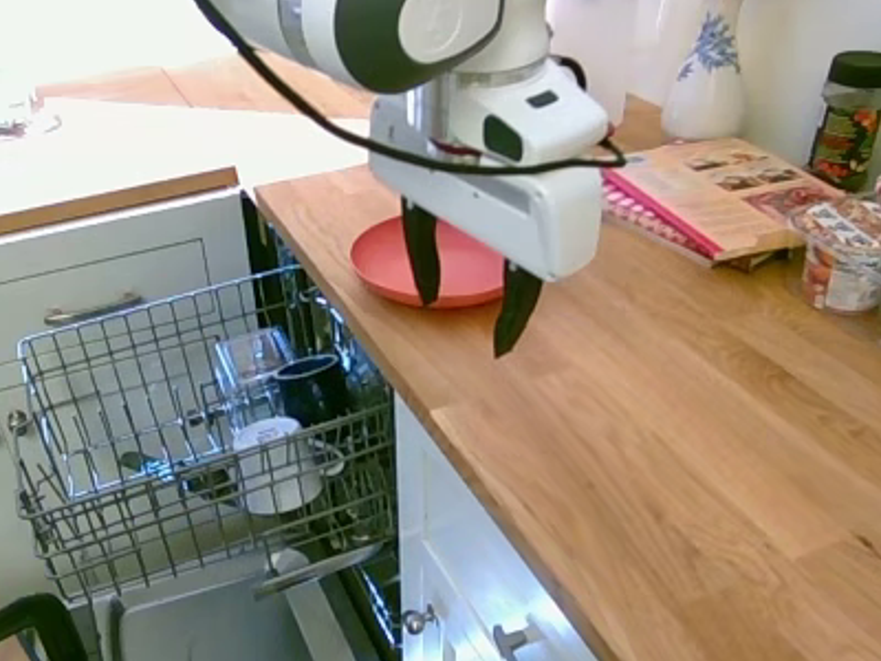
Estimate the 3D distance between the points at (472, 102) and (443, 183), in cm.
9.4
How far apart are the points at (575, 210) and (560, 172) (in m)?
0.026
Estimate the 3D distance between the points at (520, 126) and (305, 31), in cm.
13.8
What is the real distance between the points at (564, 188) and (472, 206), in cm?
8.7
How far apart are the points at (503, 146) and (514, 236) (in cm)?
7.0
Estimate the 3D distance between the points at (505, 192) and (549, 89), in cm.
7.0
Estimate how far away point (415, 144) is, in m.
0.615
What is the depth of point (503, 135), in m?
0.510
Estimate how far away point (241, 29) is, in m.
0.504
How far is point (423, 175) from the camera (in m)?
0.617
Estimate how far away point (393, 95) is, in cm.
61.0
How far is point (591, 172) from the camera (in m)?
0.520
